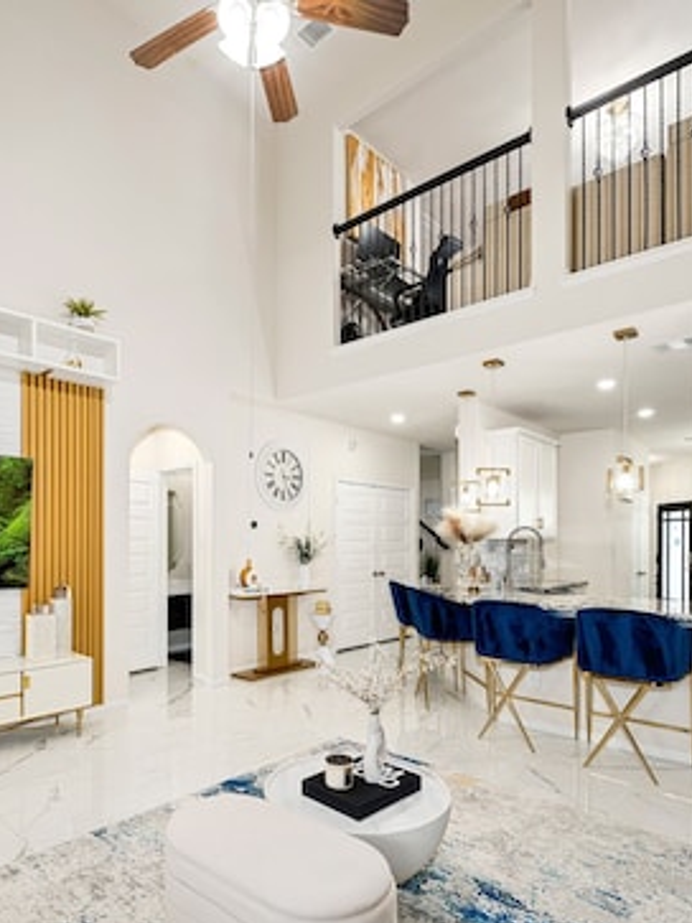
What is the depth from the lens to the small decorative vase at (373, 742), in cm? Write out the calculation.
Opposite edges: (369, 710), (377, 783)
True size across the view ≈ 27.1 cm
Size in pixels = √((377 - 369)² + (783 - 710)²) = 73 px
Focal length ≈ 590 px
Depth = focal length × true size / size in pixels = 590 × 27.1 / 73 = 219.0 cm
